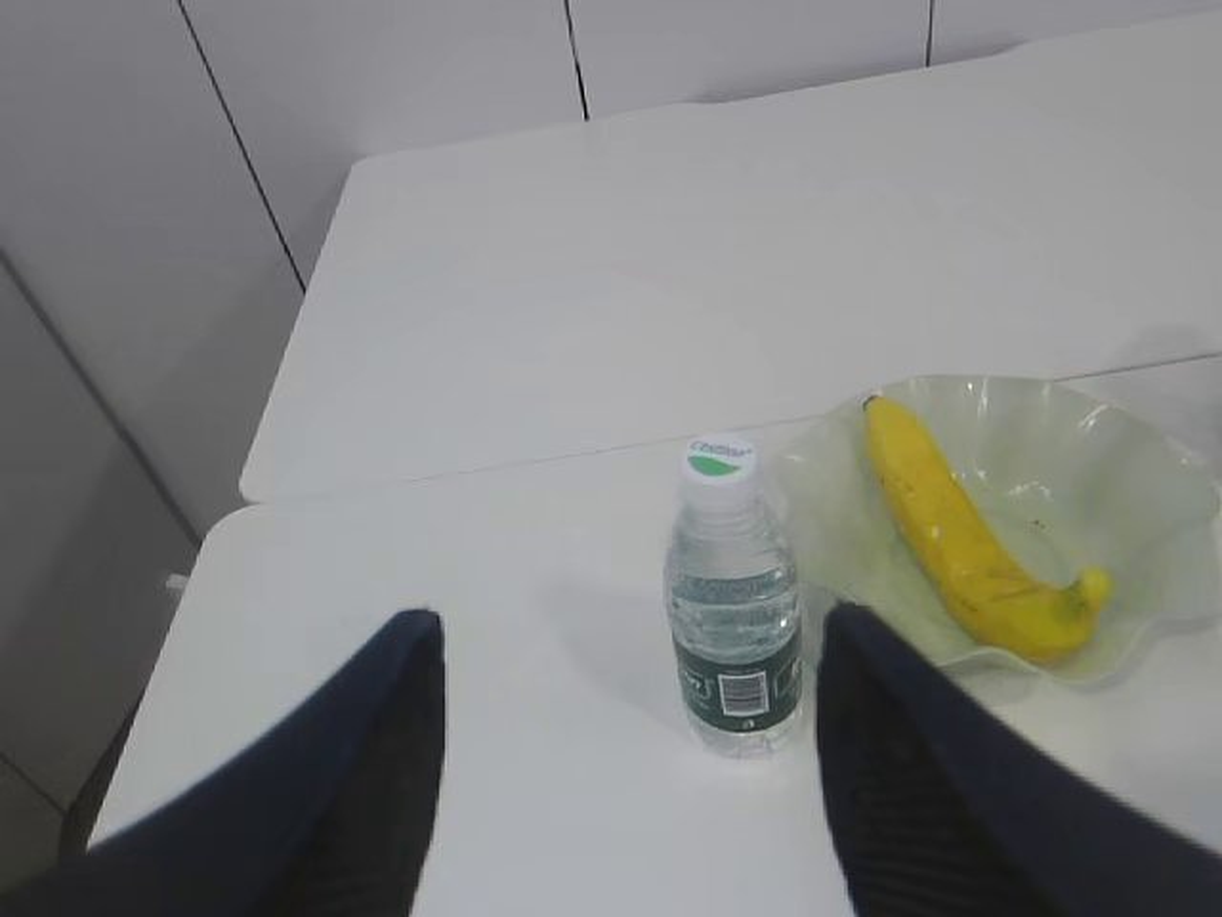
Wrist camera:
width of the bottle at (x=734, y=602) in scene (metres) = 0.057
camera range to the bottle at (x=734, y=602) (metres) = 0.385
